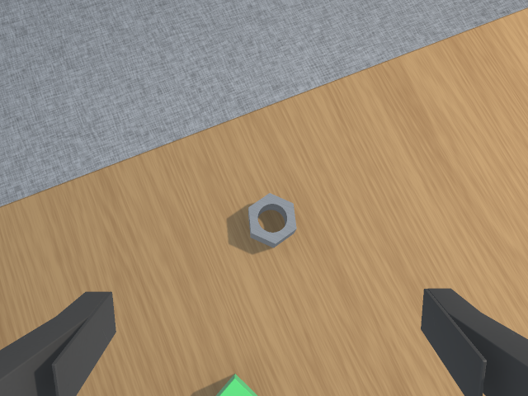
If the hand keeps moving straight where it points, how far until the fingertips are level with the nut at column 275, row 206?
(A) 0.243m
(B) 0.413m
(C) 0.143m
(A) 0.243m
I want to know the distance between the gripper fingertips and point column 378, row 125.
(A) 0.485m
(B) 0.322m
(B) 0.322m
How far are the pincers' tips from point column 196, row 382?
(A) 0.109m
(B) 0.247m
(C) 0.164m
(B) 0.247m
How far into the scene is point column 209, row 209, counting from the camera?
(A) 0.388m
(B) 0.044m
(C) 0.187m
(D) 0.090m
(A) 0.388m
